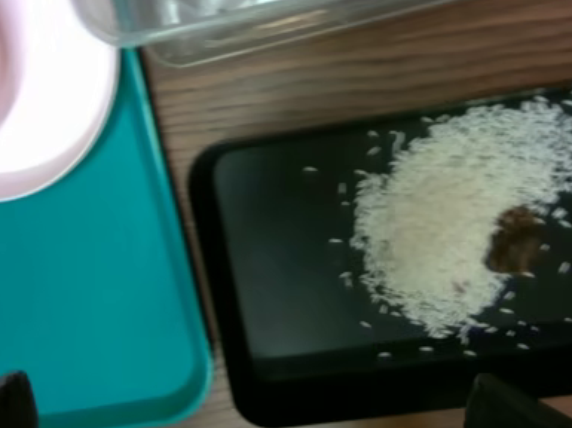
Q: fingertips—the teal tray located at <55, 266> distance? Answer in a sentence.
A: The teal tray located at <55, 266> lies roughly 0.274m from the fingertips.
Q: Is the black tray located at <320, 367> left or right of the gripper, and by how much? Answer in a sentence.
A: The lateral move that lines the hand up with the black tray located at <320, 367> is 0.050m to the right.
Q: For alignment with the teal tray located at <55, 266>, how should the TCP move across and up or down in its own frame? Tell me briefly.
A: You'd move 0.135m to the left and 0.095m down.
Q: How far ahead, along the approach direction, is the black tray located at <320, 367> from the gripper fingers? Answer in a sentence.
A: Moving straight along its axis, the tool tip reaches the level of the black tray located at <320, 367> after 0.197m.
